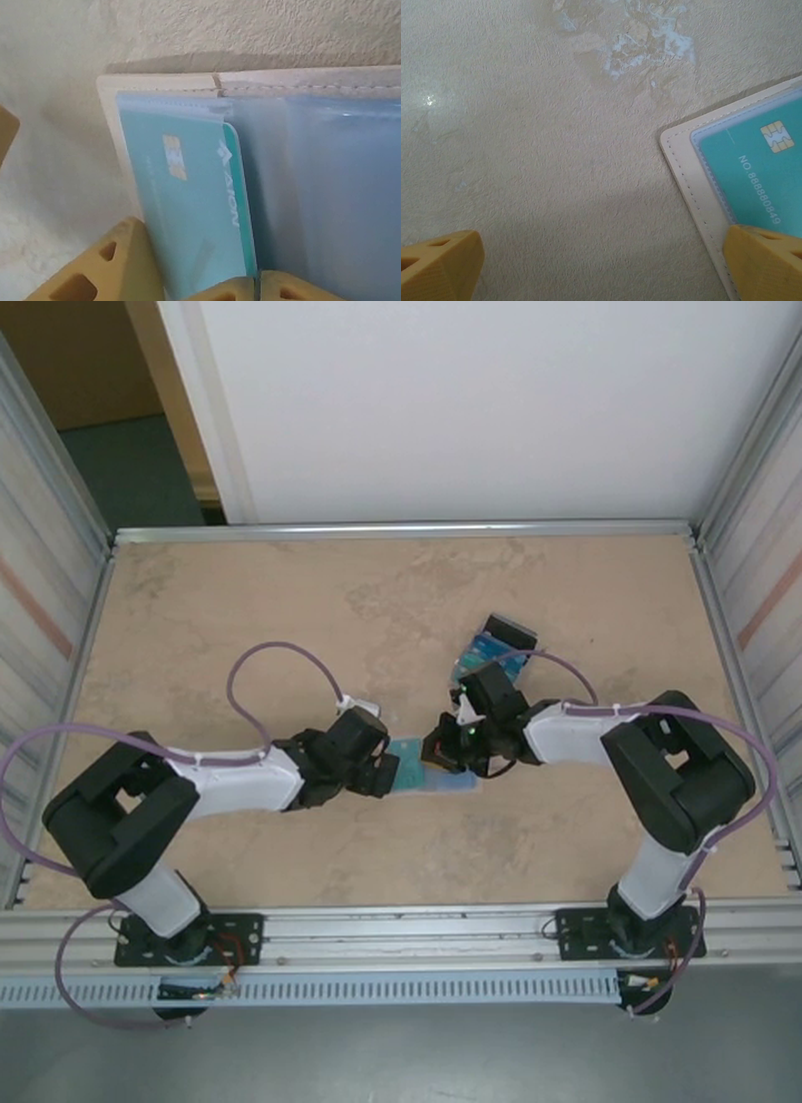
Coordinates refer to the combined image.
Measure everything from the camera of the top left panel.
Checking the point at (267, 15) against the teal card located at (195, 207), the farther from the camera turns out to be the teal card located at (195, 207).
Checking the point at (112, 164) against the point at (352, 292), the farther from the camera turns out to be the point at (112, 164).
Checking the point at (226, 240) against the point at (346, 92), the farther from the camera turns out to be the point at (226, 240).
